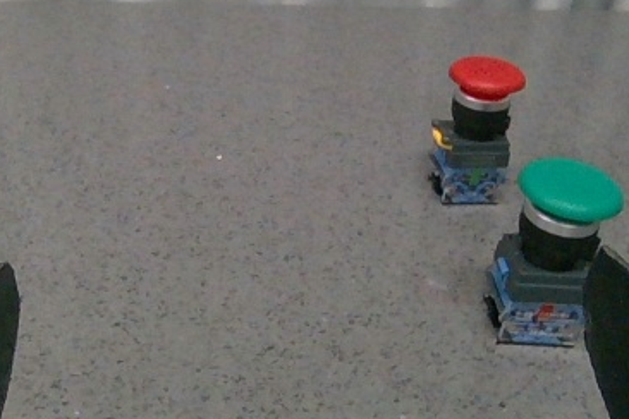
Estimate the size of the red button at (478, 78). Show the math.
Real span ≈ 3.7 cm
Opposite edges: (451, 78), (525, 78)
Span in the image = 525 − 451 = 74 px
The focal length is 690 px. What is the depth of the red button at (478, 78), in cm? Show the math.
Distance from the camera = focal length × real span / span in the image = 690 × 3.7 / 74 = 34.5 cm
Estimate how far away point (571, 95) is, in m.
0.506
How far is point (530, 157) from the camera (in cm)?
42.9
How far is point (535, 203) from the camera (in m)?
0.263
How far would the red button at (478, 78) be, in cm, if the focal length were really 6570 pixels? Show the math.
Distance from the camera = focal length × real span / span in the image = 6570 × 3.7 / 74 = 328.5 cm
